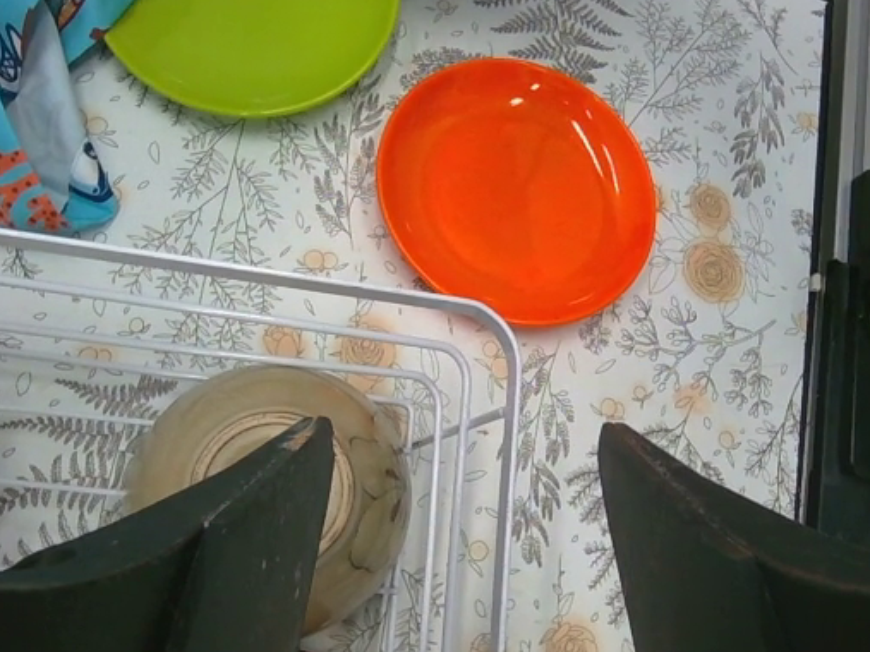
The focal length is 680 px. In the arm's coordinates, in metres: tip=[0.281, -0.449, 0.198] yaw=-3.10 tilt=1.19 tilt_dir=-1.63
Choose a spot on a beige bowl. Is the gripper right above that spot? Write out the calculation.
Beige bowl: pixel (246, 407)
Where the gripper would land: (396, 487)
Gap right in the image ≈ -0.055 m
Gap up in the image ≈ 0.024 m
Image right, in the arm's axes = (cos(yaw), sin(yaw)) = (cos(-3.10), sin(-3.10)) = (-0.999, -0.042)
Image up, in the arm's axes = (-sin(yaw), cos(yaw)) = (0.042, -0.999)
Move = gap right × image right + gap up × image up = -0.055 × (-0.999, -0.042) + 0.024 × (0.042, -0.999) = (0.056, -0.022) m
New position = tip + move = (0.281, -0.449) + (0.056, -0.022) = (0.337, -0.471) m
Length of the move = √(0.056² + (-0.022)²) = 0.060 m
Lined up (within 0.02 m)? 0.060 ≥ 0.02, so no
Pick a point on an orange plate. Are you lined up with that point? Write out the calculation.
Orange plate: pixel (515, 189)
Where the gripper would land: (396, 487)
Gap right in the image ≈ 0.066 m
Gap up in the image ≈ 0.165 m
Image right, in the arm's axes = (cos(yaw), sin(yaw)) = (cos(-3.10), sin(-3.10)) = (-0.999, -0.042)
Image up, in the arm's axes = (-sin(yaw), cos(yaw)) = (0.042, -0.999)
Move = gap right × image right + gap up × image up = 0.066 × (-0.999, -0.042) + 0.165 × (0.042, -0.999) = (-0.059, -0.168) m
New position = tip + move = (0.281, -0.449) + (-0.059, -0.168) = (0.222, -0.617) m
Length of the move = √((-0.059)² + (-0.168)²) = 0.178 m
Lined up (within 0.02 m)? 0.178 ≥ 0.02, so no
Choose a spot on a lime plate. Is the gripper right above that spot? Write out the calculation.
Lime plate: pixel (265, 26)
Where the gripper would land: (396, 487)
Gap right in the image ≈ -0.071 m
Gap up in the image ≈ 0.241 m
Image right, in the arm's axes = (cos(yaw), sin(yaw)) = (cos(-3.10), sin(-3.10)) = (-0.999, -0.042)
Image up, in the arm's axes = (-sin(yaw), cos(yaw)) = (0.042, -0.999)
Move = gap right × image right + gap up × image up = -0.071 × (-0.999, -0.042) + 0.241 × (0.042, -0.999) = (0.081, -0.238) m
New position = tip + move = (0.281, -0.449) + (0.081, -0.238) = (0.362, -0.687) m
Length of the move = √(0.081² + (-0.238)²) = 0.251 m
Lined up (within 0.02 m)? 0.251 ≥ 0.02, so no
